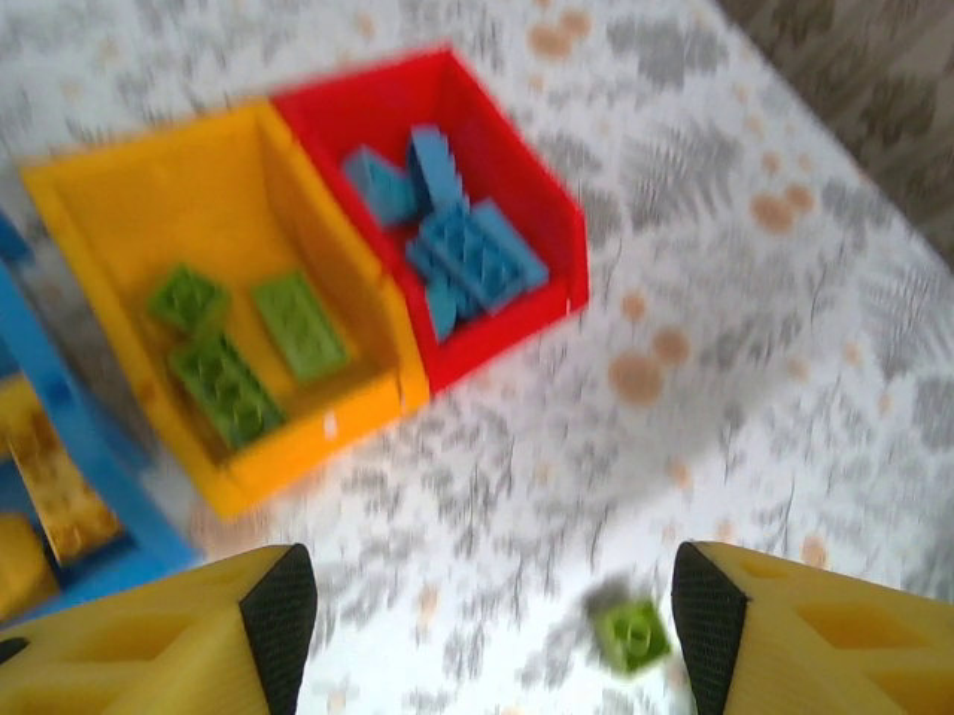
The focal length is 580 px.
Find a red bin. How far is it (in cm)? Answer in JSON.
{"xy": [500, 321], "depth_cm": 32.7}
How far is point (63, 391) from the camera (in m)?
0.198
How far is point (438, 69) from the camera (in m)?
0.353
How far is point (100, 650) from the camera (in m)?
0.065
